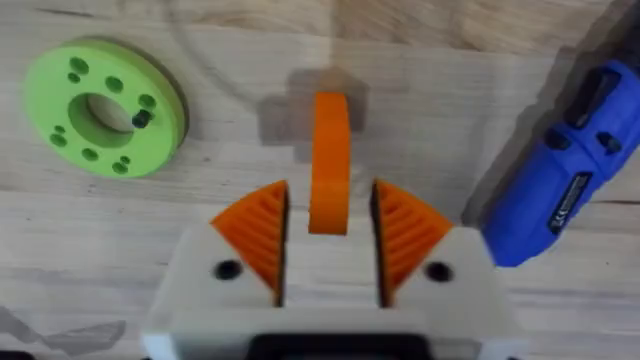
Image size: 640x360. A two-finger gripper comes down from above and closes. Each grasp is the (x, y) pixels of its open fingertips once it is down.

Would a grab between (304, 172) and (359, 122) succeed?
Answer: No

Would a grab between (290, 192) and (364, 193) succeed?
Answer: Yes

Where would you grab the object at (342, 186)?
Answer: [[290, 164], [367, 169]]

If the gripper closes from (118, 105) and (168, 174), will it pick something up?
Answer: Yes

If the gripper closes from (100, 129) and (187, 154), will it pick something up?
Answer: No

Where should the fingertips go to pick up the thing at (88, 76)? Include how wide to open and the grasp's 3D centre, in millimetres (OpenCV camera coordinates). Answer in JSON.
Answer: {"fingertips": [[29, 38], [110, 105]], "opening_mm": 52, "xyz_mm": [-151, -61, 220]}

